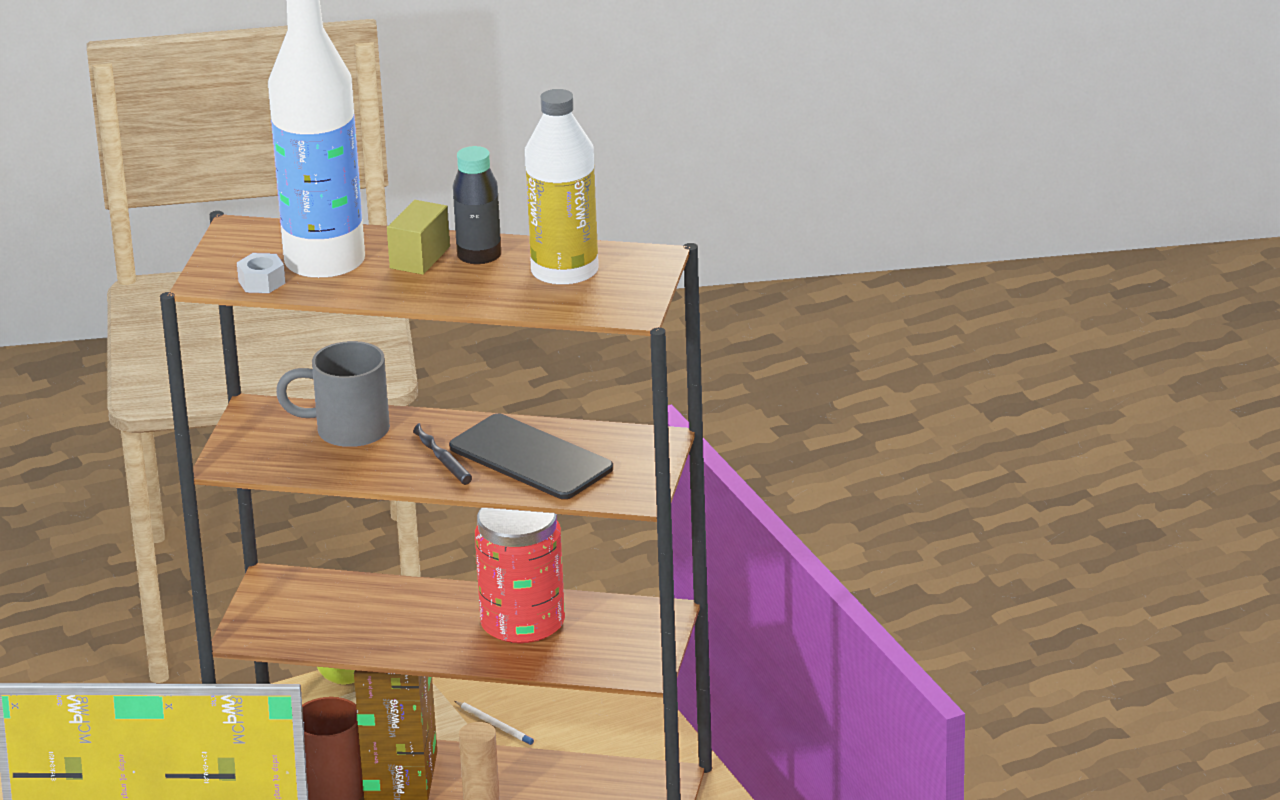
The box at (x=396, y=735) lies at roughly thirteen feet from the camera.
The nut at (x=261, y=273) appears at a camera distance of twelve feet.
The camera sees the surface at (x=704, y=742) at a depth of thirteen feet.
In camera coordinates, the phone at (x=531, y=456) has a depth of twelve feet.
distance from the nut at (x=261, y=273) to the phone at (x=531, y=456) is roughly one foot
The photo places the mug at (x=332, y=749) at a depth of thirteen feet.
The range from the camera to the surface at (x=379, y=730) is thirteen feet.
Comparing the surface at (x=108, y=222) and the surface at (x=450, y=496), the smaller distance from the camera belongs to the surface at (x=450, y=496).
